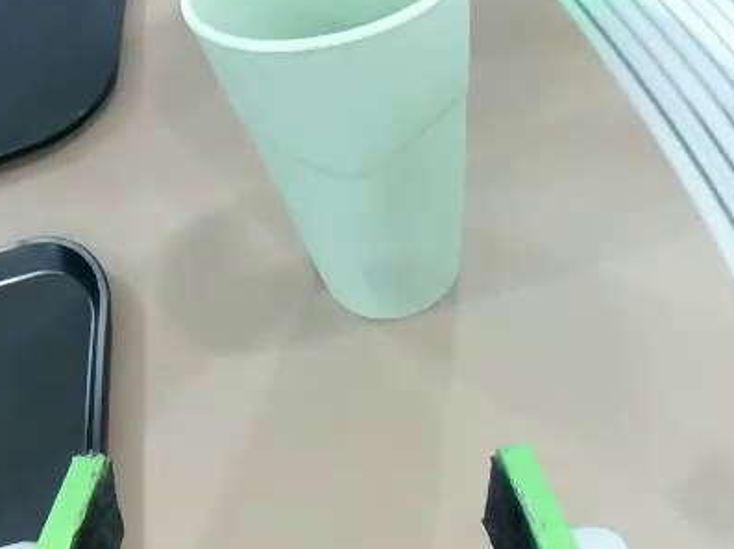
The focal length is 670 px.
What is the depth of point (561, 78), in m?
0.355
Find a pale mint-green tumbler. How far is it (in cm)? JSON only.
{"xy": [326, 12], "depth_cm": 22.8}
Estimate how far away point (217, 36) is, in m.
0.171
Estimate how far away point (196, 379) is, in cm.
29.9
